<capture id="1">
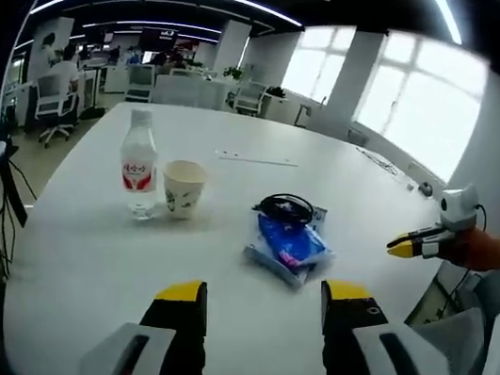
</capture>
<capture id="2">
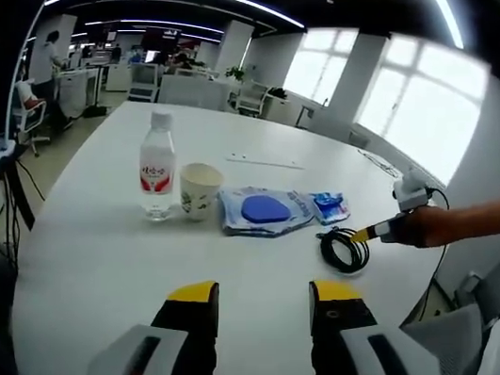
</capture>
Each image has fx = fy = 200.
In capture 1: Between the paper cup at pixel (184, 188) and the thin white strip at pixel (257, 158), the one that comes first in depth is the paper cup.
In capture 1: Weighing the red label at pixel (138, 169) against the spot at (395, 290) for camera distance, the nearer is the red label at pixel (138, 169).
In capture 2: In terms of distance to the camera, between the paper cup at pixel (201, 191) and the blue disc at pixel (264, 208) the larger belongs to the blue disc.
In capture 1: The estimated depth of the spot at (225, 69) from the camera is 3289 mm.
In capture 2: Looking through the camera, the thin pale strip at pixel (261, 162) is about 619 mm away.
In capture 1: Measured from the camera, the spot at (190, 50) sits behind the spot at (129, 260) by 4879 mm.
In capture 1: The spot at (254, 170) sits 546 mm from the camera.
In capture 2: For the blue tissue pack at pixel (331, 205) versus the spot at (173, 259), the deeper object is the blue tissue pack at pixel (331, 205).
